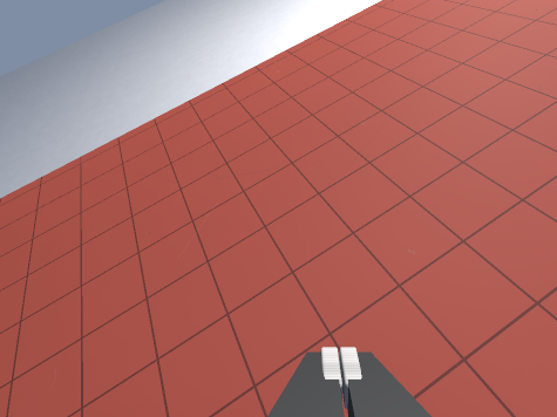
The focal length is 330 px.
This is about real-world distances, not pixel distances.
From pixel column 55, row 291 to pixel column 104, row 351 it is 6.0 centimeters.
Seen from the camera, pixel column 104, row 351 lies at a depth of 15.9 centimeters.
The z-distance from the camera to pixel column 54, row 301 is 19.1 centimeters.
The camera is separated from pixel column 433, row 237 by 13.5 centimeters.
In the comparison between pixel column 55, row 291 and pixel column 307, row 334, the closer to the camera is pixel column 307, row 334.
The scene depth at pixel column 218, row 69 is 210.3 centimeters.
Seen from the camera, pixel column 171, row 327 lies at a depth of 15.4 centimeters.
